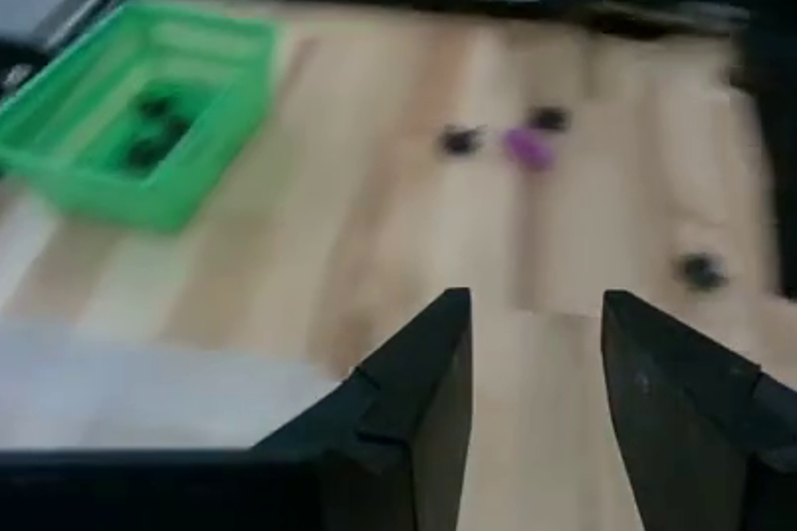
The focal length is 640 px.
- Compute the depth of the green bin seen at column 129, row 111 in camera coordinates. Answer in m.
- Roughly 0.427 m.
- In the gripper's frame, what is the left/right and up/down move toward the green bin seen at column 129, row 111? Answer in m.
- Left by 0.247 m, down by 0.031 m.
